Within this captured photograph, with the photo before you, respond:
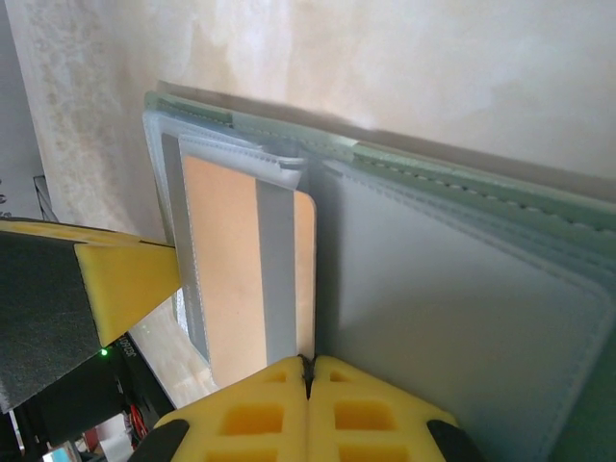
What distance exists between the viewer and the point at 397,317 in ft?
0.25

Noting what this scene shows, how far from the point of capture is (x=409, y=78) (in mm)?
66

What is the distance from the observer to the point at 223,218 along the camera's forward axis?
0.11 m

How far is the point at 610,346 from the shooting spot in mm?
52

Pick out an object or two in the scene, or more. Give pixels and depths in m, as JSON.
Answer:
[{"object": "tan-gold card", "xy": [226, 260], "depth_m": 0.112}]

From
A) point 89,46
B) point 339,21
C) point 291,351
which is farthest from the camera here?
point 89,46

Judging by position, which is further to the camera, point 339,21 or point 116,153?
point 116,153

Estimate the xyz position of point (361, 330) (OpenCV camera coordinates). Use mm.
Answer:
(12, 21, 85)

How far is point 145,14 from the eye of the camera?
13.5 centimetres

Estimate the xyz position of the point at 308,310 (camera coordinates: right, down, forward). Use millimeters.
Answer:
(0, 17, 87)

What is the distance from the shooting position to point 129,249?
132 millimetres

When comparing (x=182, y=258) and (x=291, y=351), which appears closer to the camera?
(x=291, y=351)

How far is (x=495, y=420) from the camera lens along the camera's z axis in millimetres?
67

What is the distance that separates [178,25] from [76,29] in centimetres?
11.9

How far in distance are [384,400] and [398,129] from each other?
0.166 ft

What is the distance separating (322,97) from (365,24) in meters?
0.02

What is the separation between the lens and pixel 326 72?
0.08 m

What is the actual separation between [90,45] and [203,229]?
138 millimetres
